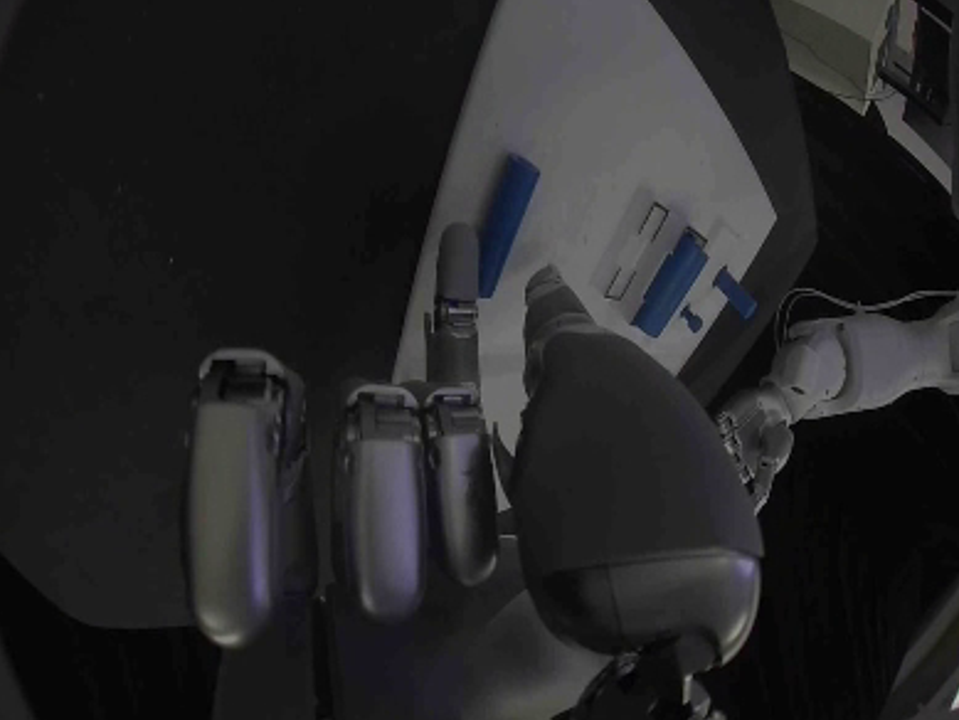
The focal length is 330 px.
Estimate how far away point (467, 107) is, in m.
0.108
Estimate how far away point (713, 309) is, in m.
0.334
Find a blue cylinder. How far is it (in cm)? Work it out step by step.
Pixel: (686, 262)
Endpoints: (643, 328), (699, 241)
Apparent span = √((699 - 643)² + (328 - 241)²) = 103 px
Real span ≈ 5.9 cm
Distance from the camera = focal length · real span / apparent span = 330 · 5.9 / 103 = 18.9 cm
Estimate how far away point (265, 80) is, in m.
0.076
